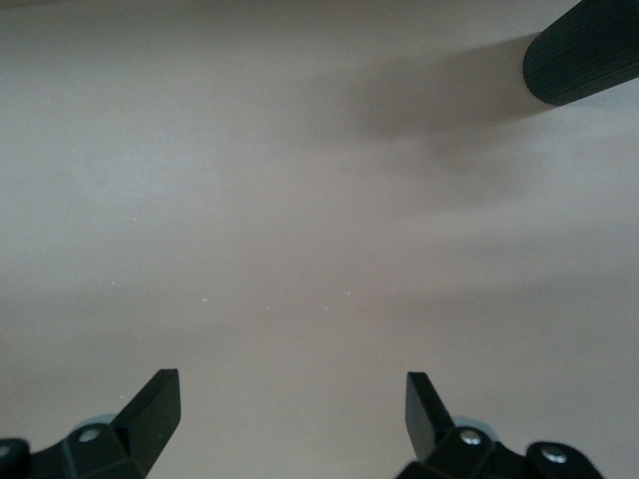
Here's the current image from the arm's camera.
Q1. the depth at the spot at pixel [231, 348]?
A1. The depth is 0.544m.

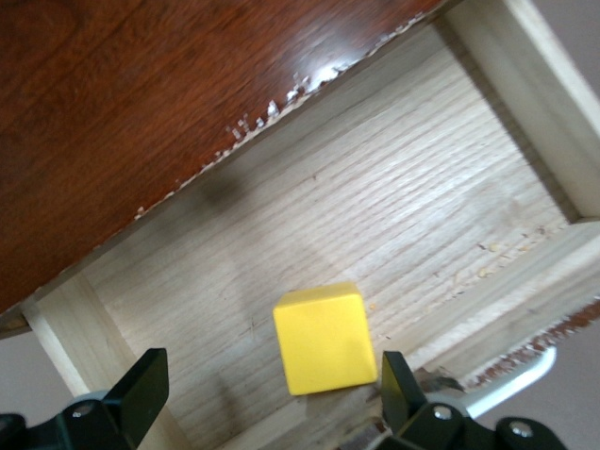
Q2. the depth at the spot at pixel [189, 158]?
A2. The depth is 0.164m.

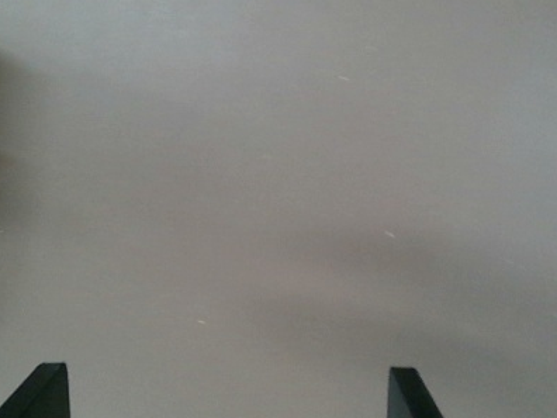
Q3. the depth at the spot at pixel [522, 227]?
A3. The depth is 0.484m.

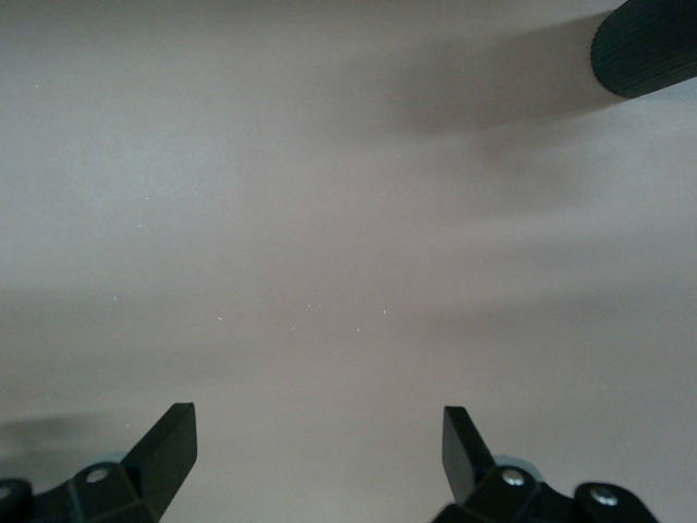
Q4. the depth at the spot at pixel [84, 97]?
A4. The depth is 0.474m.

